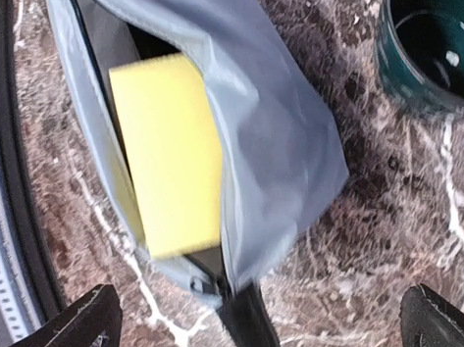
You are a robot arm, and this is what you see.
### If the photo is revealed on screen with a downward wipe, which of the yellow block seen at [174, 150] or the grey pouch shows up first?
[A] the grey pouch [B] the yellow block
[A]

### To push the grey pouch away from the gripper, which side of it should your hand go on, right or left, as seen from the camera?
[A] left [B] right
[B]

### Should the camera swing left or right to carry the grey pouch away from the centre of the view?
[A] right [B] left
[A]

